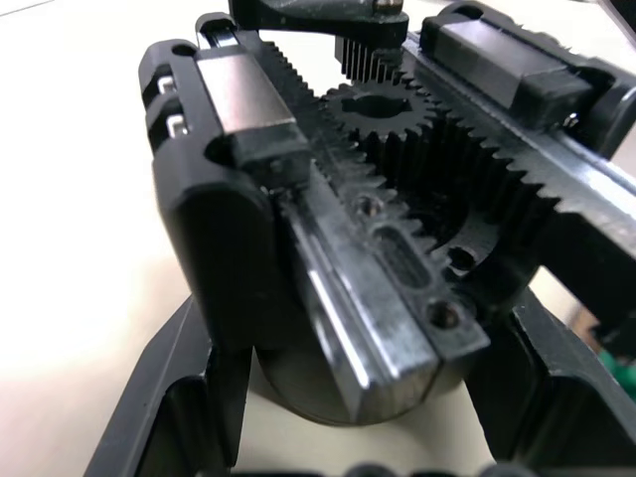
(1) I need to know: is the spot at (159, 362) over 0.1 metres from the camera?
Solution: Nope
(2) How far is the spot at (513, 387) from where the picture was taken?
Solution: Depth: 0.064 metres.
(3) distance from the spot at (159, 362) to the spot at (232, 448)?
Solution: Somewhere around 0.021 metres.
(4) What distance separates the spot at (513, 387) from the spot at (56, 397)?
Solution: 0.093 metres
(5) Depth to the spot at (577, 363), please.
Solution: Somewhere near 0.059 metres.
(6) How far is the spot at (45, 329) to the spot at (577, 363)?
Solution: About 0.113 metres.
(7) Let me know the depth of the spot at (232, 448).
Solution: Around 0.068 metres.
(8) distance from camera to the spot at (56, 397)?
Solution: 0.084 metres, roughly.
